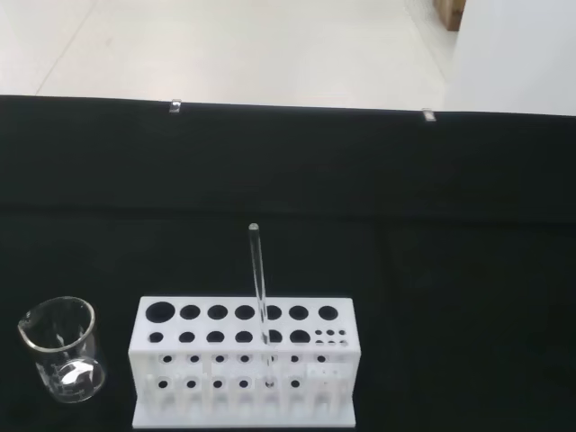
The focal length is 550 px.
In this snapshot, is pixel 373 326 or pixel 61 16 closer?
pixel 373 326

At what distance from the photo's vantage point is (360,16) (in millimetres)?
3370

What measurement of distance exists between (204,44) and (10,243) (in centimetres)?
237.0

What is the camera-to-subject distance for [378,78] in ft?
9.089

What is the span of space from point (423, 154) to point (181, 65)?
6.602 ft

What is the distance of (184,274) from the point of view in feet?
2.398

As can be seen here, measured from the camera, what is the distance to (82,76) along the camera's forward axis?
8.512ft

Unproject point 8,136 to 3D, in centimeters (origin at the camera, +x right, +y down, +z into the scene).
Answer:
(-48.2, -13.7, 94.9)

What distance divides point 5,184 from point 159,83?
6.020ft

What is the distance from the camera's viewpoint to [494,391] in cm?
62.5

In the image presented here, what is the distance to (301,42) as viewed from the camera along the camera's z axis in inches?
119.12

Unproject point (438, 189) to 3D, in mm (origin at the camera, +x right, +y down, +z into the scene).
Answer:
(245, -45, 914)

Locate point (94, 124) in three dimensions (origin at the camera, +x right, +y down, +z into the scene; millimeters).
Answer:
(-353, -166, 997)

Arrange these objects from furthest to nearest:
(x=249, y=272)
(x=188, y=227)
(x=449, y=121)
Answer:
(x=449, y=121) > (x=188, y=227) > (x=249, y=272)

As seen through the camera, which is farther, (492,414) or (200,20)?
(200,20)

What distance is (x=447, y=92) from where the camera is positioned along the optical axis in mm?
1847

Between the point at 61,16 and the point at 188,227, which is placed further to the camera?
the point at 61,16

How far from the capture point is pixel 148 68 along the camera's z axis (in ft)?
8.806

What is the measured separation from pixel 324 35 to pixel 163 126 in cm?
232.1

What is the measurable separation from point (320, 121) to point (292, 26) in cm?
230.8

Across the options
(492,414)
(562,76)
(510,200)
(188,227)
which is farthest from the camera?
(562,76)

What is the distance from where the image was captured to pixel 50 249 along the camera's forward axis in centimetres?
75.0

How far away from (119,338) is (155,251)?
0.148 meters
